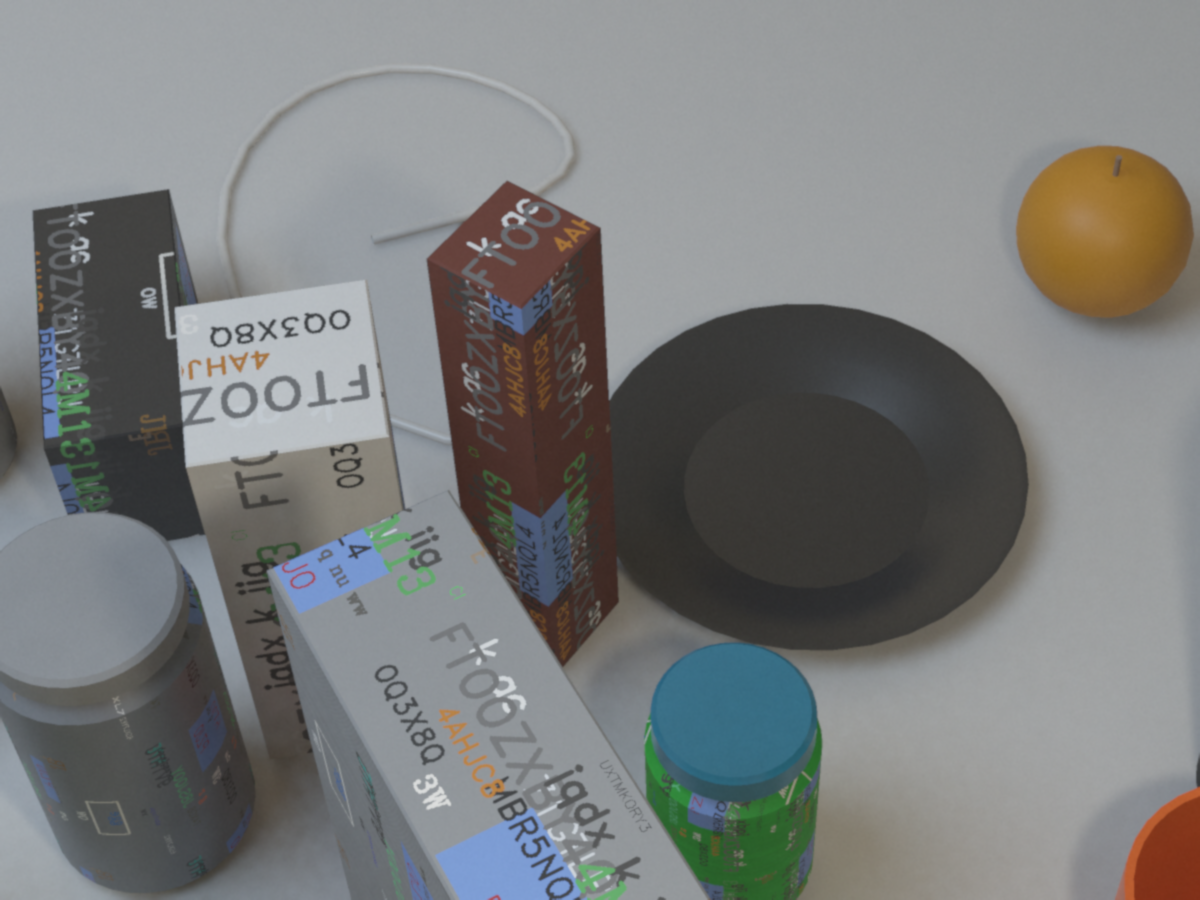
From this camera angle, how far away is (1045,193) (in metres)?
0.976

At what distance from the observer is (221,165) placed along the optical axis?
1.086 metres

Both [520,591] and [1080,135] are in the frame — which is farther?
[1080,135]

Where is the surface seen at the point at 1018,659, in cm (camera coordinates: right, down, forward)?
(16.4, 8.2, 90.2)

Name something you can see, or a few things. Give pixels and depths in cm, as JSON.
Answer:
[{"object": "plate", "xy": [813, 477], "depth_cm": 95.5}]

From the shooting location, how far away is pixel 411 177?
3.534 feet

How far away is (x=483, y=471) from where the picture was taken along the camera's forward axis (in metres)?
0.823

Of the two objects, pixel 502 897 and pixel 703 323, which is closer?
pixel 502 897

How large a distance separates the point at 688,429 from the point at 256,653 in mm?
230

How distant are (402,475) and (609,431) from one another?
0.159m

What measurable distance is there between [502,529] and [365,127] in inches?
12.71

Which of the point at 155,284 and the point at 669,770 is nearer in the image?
the point at 669,770

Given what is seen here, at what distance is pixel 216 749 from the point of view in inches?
31.90

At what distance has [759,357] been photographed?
987mm

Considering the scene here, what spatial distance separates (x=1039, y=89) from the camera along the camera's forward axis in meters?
1.099

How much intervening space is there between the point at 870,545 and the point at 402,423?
20.6cm

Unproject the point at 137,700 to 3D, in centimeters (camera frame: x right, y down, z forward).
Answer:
(-15.2, 8.2, 75.5)

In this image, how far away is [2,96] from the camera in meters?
1.121
